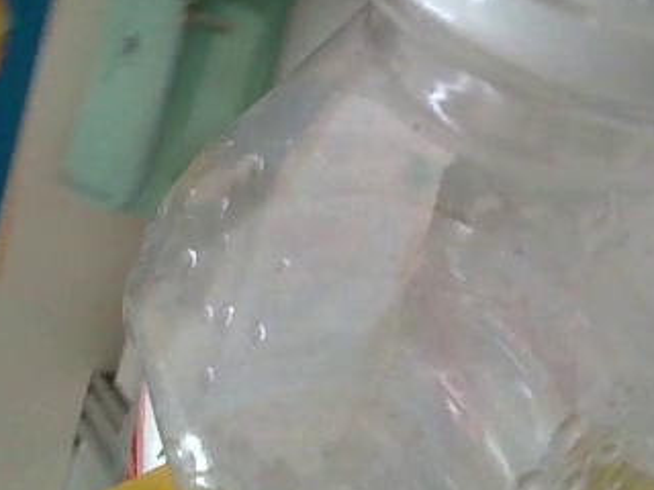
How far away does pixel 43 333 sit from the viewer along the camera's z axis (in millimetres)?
818

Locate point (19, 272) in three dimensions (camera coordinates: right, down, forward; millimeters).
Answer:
(-294, 26, 792)

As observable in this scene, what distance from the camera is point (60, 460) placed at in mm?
860

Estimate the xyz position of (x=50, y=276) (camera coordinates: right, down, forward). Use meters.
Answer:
(-0.270, 0.030, 0.807)

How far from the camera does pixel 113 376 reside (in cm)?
85.5

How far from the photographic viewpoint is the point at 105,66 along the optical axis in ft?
2.301

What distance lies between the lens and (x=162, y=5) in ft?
1.986

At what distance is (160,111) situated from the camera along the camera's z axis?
1.905 feet

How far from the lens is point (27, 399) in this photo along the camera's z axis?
827 mm

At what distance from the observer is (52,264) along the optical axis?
0.806 meters

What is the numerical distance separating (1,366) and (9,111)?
249 mm

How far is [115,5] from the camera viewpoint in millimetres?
711

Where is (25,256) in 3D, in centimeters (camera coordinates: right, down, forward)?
(-28.8, 1.0, 79.1)
